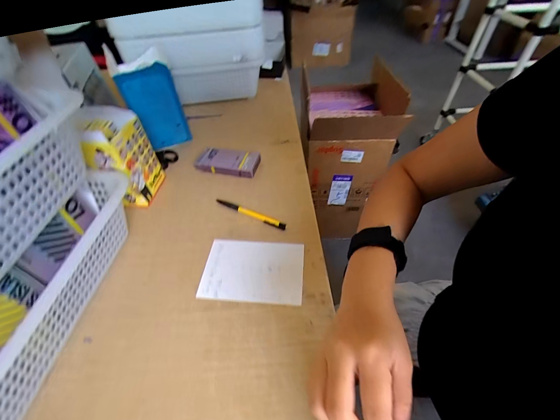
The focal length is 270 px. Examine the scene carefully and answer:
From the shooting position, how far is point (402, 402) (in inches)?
7.90

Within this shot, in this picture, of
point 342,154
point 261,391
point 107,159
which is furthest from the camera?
point 342,154

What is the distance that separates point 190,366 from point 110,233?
0.22 meters

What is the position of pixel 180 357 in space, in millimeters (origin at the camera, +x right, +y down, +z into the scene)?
(-120, 179, 326)

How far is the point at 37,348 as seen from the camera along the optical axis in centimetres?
28.7

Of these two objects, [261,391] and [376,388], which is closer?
[376,388]

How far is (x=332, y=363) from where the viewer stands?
202 millimetres

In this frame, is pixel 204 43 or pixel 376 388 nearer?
pixel 376 388

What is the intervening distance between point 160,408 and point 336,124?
2.516 ft

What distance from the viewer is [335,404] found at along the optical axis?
0.18 m

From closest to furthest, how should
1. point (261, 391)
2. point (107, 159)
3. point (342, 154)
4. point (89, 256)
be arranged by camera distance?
point (261, 391)
point (89, 256)
point (107, 159)
point (342, 154)

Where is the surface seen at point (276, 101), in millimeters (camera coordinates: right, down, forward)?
(-13, -357, 881)

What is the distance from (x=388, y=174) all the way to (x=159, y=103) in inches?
18.35

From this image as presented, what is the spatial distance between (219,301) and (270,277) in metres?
0.08

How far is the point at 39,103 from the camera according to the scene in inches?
12.10

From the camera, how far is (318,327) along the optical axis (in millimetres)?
340

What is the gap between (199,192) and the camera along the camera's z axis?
0.52 meters

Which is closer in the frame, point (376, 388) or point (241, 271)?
point (376, 388)

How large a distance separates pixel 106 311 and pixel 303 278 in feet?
0.90

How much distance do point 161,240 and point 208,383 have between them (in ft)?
0.78

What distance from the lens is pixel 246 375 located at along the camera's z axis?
0.31 m

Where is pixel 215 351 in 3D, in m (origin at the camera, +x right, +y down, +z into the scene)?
(-0.079, 0.173, 0.328)

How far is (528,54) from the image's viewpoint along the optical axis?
3.727 ft
